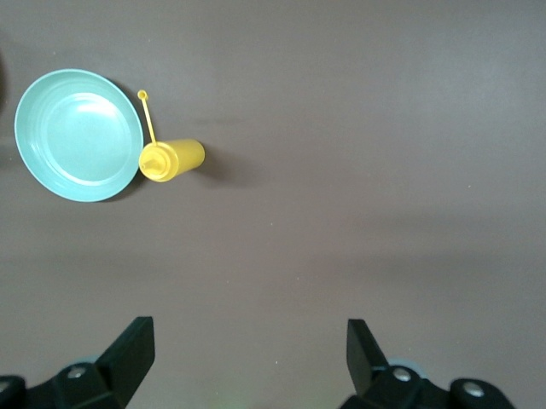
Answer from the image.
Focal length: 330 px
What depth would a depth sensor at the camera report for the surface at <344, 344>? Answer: 58.8 cm
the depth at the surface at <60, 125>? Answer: 51.6 cm
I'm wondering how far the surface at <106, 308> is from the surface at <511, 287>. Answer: 70.7 cm
